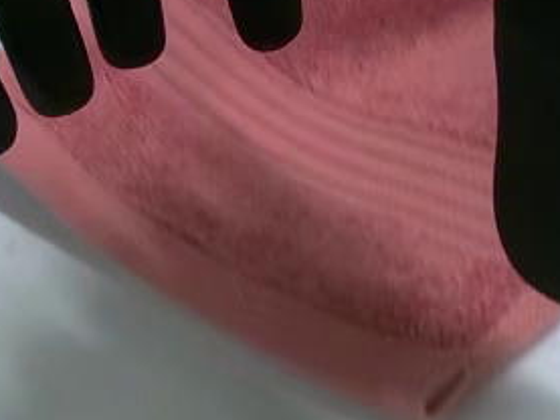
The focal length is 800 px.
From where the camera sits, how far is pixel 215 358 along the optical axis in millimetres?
187

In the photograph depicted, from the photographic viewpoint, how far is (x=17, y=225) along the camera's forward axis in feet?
0.793

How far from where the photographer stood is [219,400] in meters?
0.179

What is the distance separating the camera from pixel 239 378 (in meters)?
0.182

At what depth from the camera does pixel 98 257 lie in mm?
220

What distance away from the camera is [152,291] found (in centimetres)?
20.7
